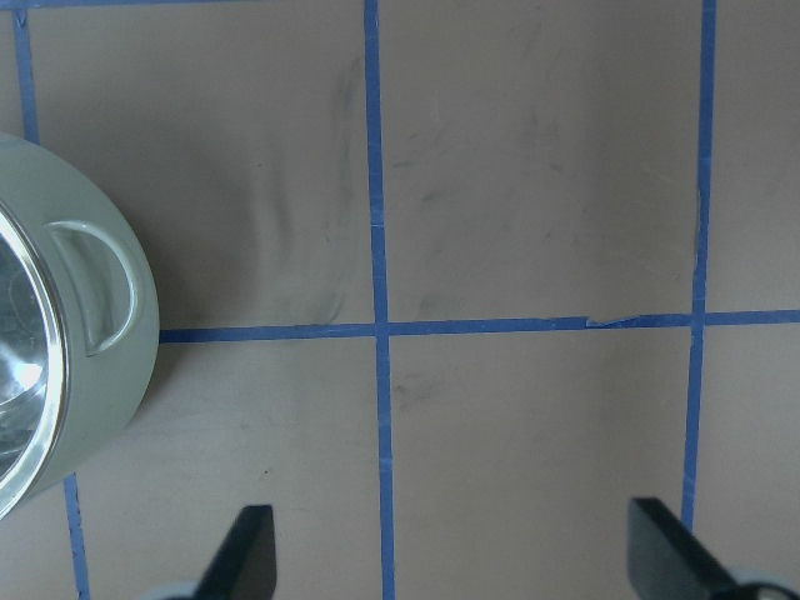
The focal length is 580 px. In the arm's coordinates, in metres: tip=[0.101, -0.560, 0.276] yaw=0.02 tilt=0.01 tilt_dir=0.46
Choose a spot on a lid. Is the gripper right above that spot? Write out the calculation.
Lid: pixel (31, 355)
Spot straight below the gripper: (417, 345)
Offset right in the picture ≈ -0.261 m
Offset up in the picture ≈ 0.005 m
Picture right, in the arm's axes = (cos(yaw), sin(yaw)) = (cos(0.02), sin(0.02)) = (1.000, 0.020)
Picture up, in the arm's axes = (-sin(yaw), cos(yaw)) = (-0.020, 1.000)
Move = offset right · picture right + offset up · picture up = -0.261 · (1.000, 0.020) + 0.005 · (-0.020, 1.000) = (-0.261, 0.000) m
Goal = tip + move = (0.101, -0.560) + (-0.261, 0.000) = (-0.160, -0.560) m
Length of the move = √((-0.261)² + 0.000²) = 0.261 m
Lined up (within 0.02 m)? 0.261 ≥ 0.02, so no
